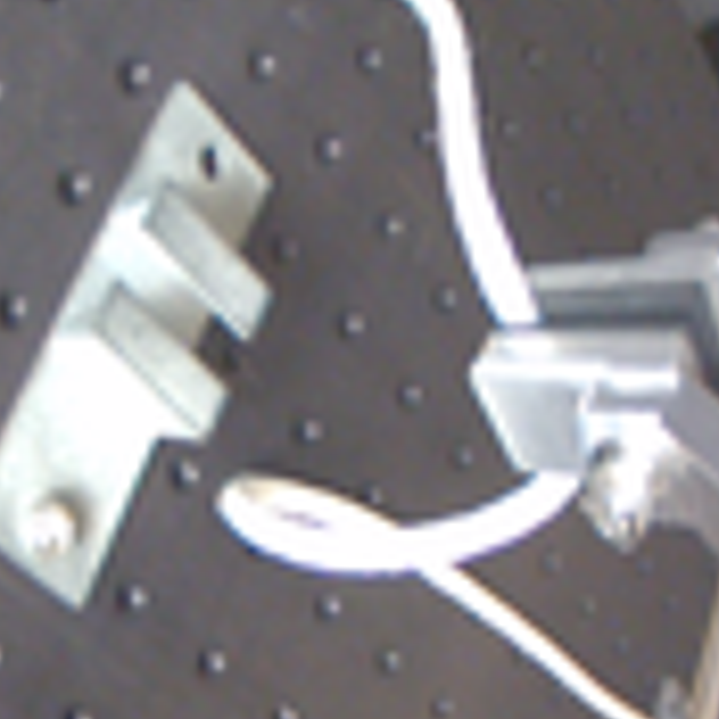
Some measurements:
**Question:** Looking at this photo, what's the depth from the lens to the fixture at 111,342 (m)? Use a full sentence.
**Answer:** The camera sees the fixture at 111,342 at a depth of 0.161 meters.

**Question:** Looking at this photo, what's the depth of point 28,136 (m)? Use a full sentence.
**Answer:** The camera sees point 28,136 at a depth of 0.177 meters.

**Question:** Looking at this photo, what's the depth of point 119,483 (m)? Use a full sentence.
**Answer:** The camera sees point 119,483 at a depth of 0.187 meters.

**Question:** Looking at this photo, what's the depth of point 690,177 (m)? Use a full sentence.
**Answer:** The camera sees point 690,177 at a depth of 0.336 meters.

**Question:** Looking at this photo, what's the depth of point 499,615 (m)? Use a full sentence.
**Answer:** The camera sees point 499,615 at a depth of 0.254 meters.

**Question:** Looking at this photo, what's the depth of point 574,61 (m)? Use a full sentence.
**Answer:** The camera sees point 574,61 at a depth of 0.291 meters.

